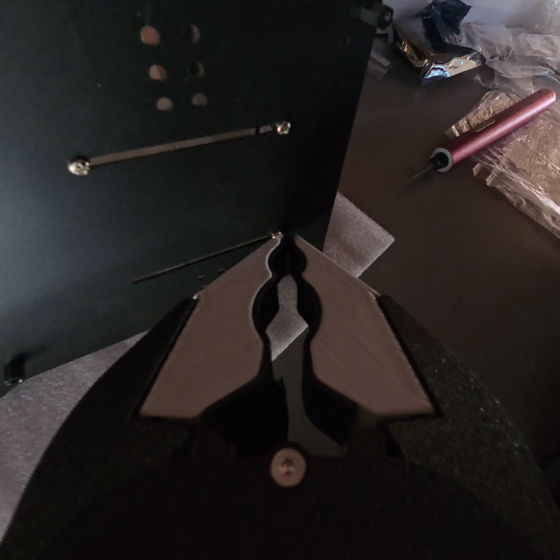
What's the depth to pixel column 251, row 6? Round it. 0.08 m
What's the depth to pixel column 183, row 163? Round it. 0.10 m
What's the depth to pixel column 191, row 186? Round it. 0.11 m
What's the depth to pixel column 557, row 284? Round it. 0.21 m
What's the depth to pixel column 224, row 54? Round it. 0.09 m
